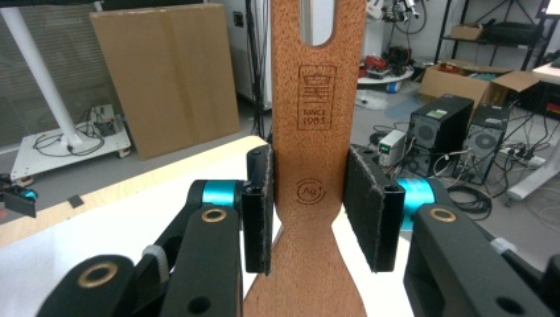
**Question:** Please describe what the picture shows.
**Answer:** A gripper with black fingers holds a brown, spatula-like utensil upright above a table covered with white material, in a cluttered room with a large cardboard piece, computer equipment and cables in the background.

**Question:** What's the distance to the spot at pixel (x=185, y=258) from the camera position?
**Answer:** 5 cm

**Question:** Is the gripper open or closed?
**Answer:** Partly closed, around an object

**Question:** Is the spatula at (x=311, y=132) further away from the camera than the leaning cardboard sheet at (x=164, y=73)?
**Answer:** no

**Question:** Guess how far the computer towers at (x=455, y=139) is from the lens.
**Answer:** 159 cm

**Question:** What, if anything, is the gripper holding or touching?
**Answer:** The gripper is holding a brown, spatula-like utensil with a slot in its handle.

